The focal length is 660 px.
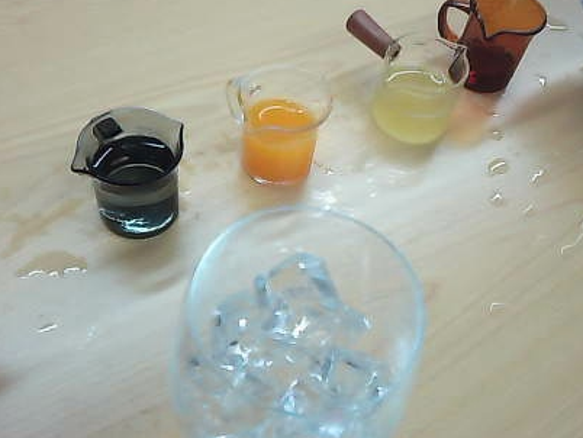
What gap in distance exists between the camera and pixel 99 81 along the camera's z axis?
49.2 centimetres

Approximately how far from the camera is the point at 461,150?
493 mm

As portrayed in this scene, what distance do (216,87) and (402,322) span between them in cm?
22.9

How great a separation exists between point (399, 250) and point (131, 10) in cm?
29.6

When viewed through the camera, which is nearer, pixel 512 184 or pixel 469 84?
pixel 512 184

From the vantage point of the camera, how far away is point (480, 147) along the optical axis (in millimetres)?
497

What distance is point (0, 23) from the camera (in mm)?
515

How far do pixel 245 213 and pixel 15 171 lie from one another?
0.15 metres

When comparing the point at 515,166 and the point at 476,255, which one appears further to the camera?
the point at 515,166

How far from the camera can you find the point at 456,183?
0.47 m

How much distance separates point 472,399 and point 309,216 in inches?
6.07

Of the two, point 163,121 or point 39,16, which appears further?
point 39,16

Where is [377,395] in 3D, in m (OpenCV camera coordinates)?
(0.049, 0.100, 0.369)

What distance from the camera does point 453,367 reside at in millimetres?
388

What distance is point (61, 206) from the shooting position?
1.391ft

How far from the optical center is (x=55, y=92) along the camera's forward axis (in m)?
0.48

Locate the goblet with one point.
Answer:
[299, 350]

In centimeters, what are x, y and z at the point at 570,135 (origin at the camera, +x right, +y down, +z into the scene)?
(21.9, -6.5, 51.4)
